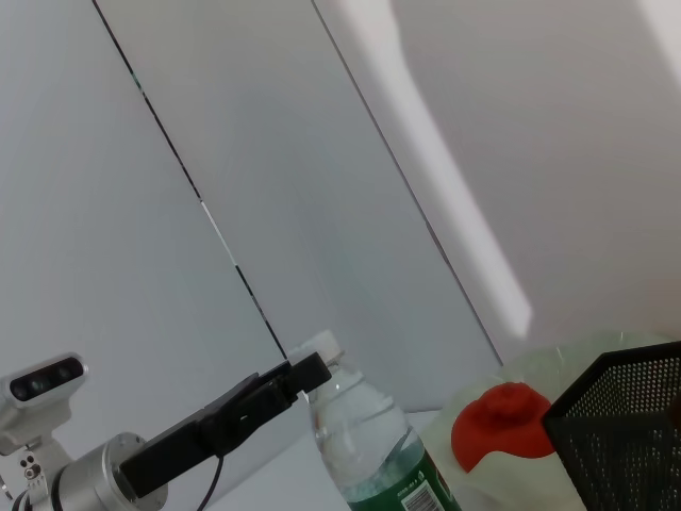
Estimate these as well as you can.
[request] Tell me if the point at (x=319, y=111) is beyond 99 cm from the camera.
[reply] nope
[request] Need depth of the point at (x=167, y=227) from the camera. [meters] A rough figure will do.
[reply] ~0.93 m
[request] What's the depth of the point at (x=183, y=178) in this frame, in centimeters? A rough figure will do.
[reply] ~95 cm
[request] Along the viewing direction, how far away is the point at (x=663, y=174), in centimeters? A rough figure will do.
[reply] ~49 cm
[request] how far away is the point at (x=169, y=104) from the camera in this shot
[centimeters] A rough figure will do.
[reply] ~92 cm
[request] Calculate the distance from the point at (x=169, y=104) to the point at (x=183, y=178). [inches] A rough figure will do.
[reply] ~4 in
